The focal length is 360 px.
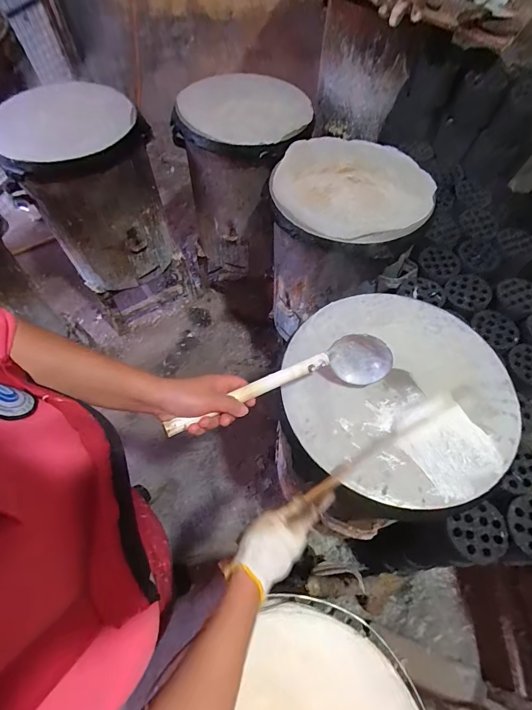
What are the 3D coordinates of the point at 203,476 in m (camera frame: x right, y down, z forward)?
(-0.224, 0.435, 1.312)

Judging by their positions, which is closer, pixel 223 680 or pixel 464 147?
pixel 223 680

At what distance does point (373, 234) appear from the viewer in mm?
768

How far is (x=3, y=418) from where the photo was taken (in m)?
0.263

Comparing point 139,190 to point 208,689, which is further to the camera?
point 139,190

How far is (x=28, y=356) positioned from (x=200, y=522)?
1.011 meters

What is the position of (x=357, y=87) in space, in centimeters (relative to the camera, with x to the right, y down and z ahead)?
(30.1, -87.4, 115.5)

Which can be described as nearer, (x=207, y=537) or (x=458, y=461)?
(x=458, y=461)

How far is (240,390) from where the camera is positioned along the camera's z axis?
49.4 centimetres

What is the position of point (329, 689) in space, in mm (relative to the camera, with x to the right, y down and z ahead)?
(85, 446, 491)

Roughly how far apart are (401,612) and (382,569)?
0.733 ft

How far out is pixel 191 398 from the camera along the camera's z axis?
445mm

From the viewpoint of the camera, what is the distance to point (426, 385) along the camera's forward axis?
606mm

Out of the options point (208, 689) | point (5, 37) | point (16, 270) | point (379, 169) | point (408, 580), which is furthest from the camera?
point (5, 37)

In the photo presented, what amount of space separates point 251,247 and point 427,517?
952 mm

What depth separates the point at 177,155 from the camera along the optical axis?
197.3cm

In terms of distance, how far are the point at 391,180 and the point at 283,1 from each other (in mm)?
1568

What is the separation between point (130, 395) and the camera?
0.431 metres

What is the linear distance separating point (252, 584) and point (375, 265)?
652 millimetres

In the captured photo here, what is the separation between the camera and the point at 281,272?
0.991 meters

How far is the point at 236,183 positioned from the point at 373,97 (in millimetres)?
584

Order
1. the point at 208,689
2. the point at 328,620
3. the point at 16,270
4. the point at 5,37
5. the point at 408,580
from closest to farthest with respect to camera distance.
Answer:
1. the point at 208,689
2. the point at 328,620
3. the point at 16,270
4. the point at 408,580
5. the point at 5,37

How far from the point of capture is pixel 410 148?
3.533ft
